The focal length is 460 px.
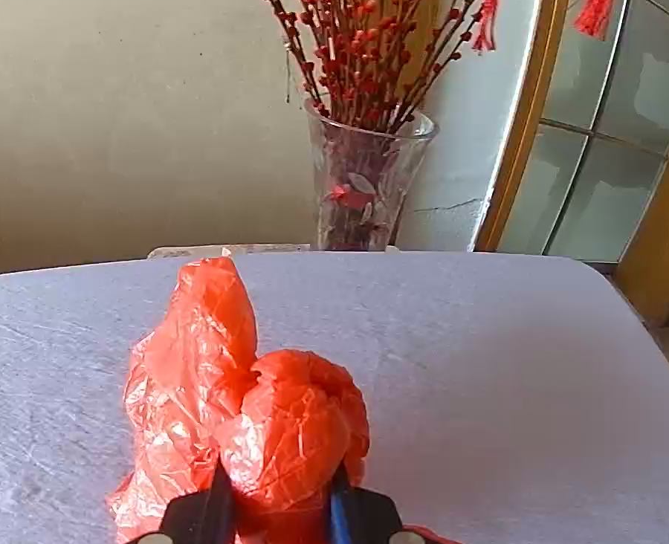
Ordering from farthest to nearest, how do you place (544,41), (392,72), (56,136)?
(544,41) → (56,136) → (392,72)

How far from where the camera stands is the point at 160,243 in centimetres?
83.2

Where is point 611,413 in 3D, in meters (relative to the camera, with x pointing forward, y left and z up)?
(0.219, -0.162, -0.073)

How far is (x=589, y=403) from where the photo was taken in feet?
0.733

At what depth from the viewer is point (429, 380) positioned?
0.728ft

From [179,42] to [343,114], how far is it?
0.391 m

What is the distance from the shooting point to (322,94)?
0.402m

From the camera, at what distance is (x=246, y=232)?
86.5 cm

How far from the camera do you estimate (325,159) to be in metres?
0.441

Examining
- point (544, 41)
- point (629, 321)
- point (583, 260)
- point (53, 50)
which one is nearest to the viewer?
point (629, 321)

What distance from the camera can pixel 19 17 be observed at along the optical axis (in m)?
0.508

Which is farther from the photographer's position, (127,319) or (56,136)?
(56,136)

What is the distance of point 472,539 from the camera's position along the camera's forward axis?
0.156 m

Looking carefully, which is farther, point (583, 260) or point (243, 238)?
point (583, 260)

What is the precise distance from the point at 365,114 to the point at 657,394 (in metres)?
0.325

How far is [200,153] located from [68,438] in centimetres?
65.4

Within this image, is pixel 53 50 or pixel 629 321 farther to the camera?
pixel 53 50

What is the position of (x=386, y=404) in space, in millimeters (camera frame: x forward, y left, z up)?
(207, -25, -61)

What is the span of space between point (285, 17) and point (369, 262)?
0.761 feet

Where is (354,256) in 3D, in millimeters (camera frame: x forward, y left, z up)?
(299, -13, 11)

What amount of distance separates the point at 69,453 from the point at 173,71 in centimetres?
64.7

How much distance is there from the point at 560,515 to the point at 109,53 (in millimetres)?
770

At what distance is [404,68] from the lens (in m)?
0.397
